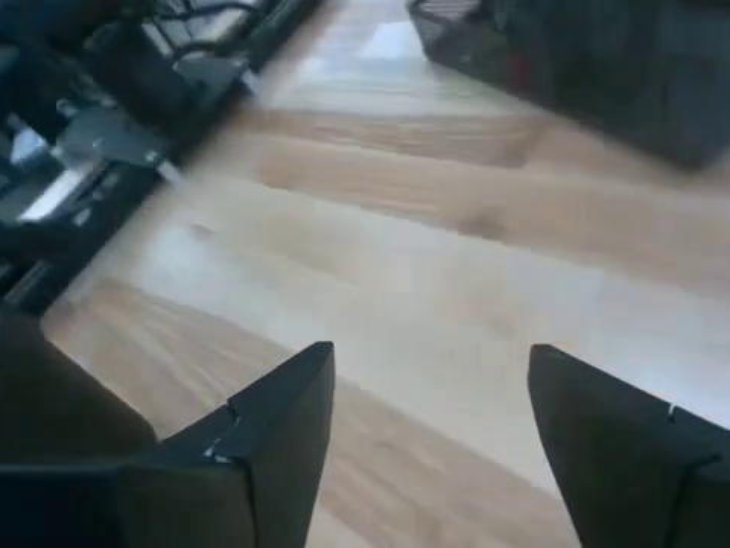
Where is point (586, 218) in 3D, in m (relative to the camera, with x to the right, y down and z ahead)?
(0.099, -0.025, 0.215)

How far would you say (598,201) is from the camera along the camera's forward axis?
8.56 inches

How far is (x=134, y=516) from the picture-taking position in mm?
37

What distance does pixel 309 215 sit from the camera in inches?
12.05

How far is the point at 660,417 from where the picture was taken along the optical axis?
0.224ft

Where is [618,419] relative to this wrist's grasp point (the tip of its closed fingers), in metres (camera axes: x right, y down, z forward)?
(0.022, 0.002, -0.038)

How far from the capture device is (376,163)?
0.30 meters

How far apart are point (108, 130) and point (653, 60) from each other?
441 millimetres

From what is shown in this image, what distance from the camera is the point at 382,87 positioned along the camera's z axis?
1.152ft

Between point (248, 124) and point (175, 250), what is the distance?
12.8 cm

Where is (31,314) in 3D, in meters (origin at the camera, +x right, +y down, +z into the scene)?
(-0.242, 0.029, 0.366)

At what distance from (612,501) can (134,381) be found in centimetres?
28.0

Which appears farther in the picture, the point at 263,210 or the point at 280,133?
the point at 280,133

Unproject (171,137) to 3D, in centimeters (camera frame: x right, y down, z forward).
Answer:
(-15.5, -10.9, 40.2)

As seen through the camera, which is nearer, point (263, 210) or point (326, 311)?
point (326, 311)

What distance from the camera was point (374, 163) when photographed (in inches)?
12.03

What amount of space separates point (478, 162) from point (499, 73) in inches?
2.53

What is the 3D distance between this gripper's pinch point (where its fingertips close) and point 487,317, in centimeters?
10.9

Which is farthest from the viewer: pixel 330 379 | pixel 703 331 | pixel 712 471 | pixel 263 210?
pixel 263 210

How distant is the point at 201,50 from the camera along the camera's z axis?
490mm

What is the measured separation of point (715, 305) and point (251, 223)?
0.26m

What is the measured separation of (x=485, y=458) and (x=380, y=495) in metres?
0.04

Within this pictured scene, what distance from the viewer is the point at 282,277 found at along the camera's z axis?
28.5 cm

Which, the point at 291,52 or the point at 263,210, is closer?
the point at 263,210

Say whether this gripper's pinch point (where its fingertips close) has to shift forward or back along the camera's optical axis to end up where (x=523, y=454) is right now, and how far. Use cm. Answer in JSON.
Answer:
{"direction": "forward", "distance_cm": 6.4}

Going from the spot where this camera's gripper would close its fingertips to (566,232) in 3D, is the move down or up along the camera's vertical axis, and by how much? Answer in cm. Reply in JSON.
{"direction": "up", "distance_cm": 3.8}

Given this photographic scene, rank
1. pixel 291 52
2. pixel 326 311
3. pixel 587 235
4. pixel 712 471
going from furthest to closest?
pixel 291 52 → pixel 326 311 → pixel 587 235 → pixel 712 471
